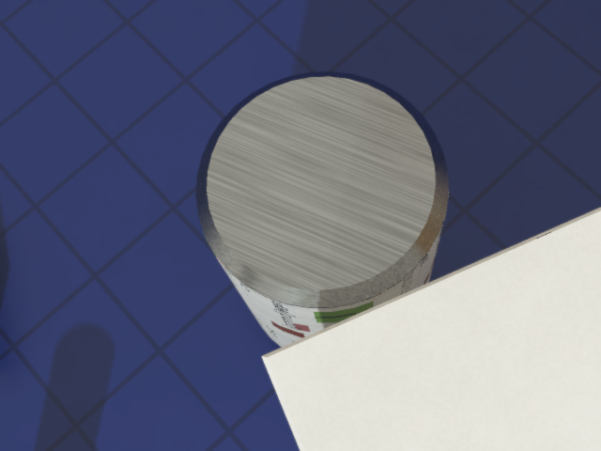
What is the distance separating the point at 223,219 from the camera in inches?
9.13

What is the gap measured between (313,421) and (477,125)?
234 mm

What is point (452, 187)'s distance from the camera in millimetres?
345

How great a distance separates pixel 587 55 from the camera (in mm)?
360

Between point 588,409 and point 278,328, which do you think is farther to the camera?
point 278,328

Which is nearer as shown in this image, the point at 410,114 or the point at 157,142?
the point at 410,114

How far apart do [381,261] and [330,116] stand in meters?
0.047

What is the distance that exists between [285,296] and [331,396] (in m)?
0.080

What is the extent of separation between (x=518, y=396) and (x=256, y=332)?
197 mm

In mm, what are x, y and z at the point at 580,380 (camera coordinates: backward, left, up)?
(-144, -50, -28)

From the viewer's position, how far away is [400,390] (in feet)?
0.481

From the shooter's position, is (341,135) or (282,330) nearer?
(341,135)

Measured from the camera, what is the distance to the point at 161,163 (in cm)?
36.1

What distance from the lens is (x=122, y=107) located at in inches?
14.63

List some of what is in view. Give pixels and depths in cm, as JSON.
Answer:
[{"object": "can", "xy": [322, 199], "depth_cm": 23.1}]

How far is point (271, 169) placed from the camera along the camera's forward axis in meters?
0.235

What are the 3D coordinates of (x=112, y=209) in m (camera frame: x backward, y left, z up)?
(-0.356, 0.083, 0.007)

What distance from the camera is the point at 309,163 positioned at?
9.25 inches
